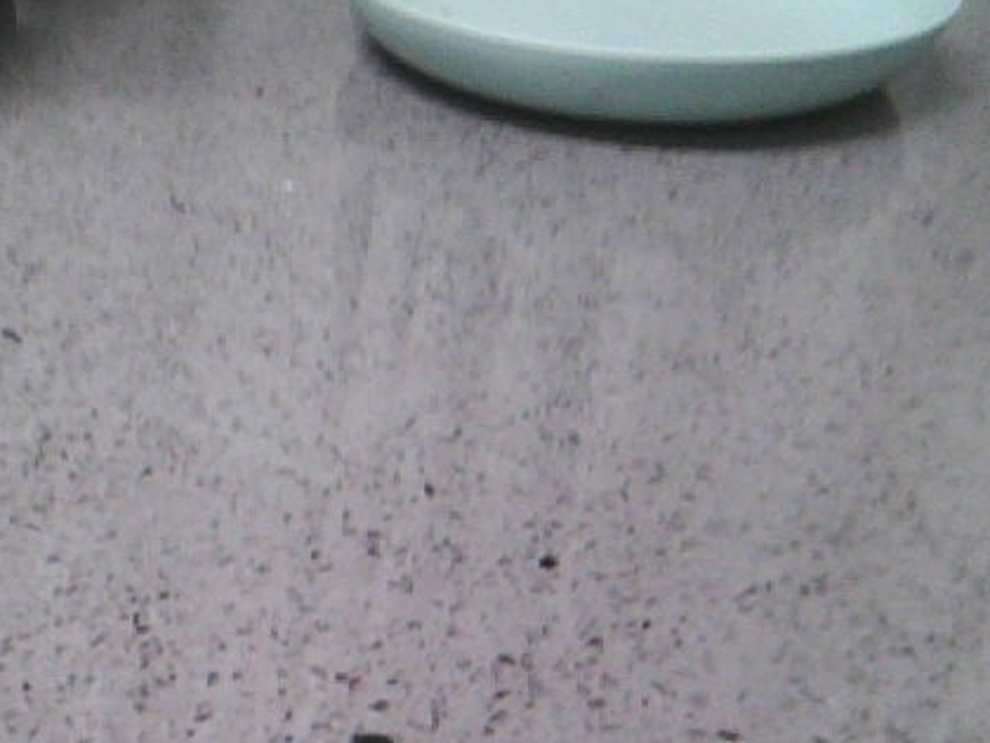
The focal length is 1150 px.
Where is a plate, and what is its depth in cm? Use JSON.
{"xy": [489, 45], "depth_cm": 32.7}
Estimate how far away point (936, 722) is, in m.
0.174
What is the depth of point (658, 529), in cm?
20.7
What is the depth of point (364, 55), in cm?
39.7
